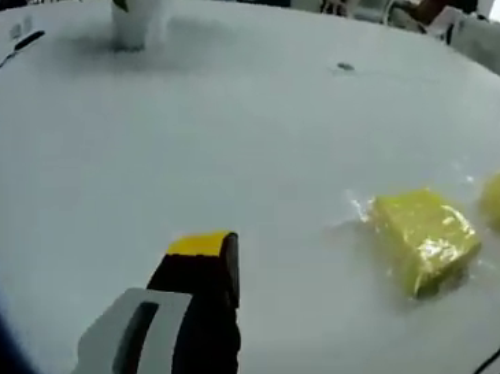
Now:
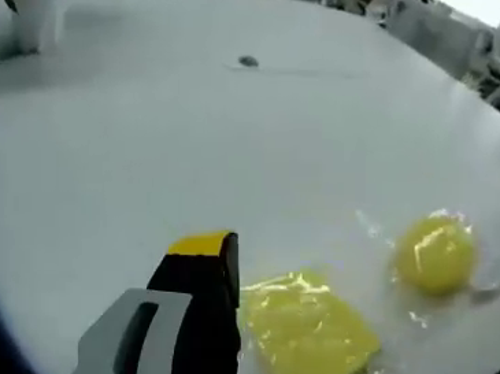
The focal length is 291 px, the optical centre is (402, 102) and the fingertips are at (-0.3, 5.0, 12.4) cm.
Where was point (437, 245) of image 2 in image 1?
out of view
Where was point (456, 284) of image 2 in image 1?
out of view
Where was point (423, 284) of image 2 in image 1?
out of view
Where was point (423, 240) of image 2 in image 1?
out of view
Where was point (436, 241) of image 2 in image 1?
out of view
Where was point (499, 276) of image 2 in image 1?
out of view
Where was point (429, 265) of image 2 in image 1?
out of view
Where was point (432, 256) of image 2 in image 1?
out of view
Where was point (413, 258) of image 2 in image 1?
[498, 198]
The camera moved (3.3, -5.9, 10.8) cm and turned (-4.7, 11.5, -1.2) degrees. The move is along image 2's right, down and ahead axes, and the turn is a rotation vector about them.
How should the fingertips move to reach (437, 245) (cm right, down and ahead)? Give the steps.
In image 1: out of view, so can't triangulate
Depth by eye: about 24.8 cm
Right of the camera: about 3.3 cm
Down from the camera: about 13.4 cm
From the fingertips = (right, down, depth) - fingertips = (3.3, 13.4, 24.8) - (-0.3, 5.0, 12.4) = (3.6, 8.4, 12.4) cm
Would closing now pinch that exact spot? no
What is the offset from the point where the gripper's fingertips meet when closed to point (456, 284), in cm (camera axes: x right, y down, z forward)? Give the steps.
In image 1: out of view, so can't triangulate
Depth by eye: about 22.7 cm
Right of the camera: about 5.0 cm
Down from the camera: about 16.7 cm
From the fingertips = (right, down, depth) - fingertips = (5.0, 16.7, 22.7) - (-0.3, 5.0, 12.4) = (5.3, 11.7, 10.3) cm
Would closing now pinch that exact spot? no
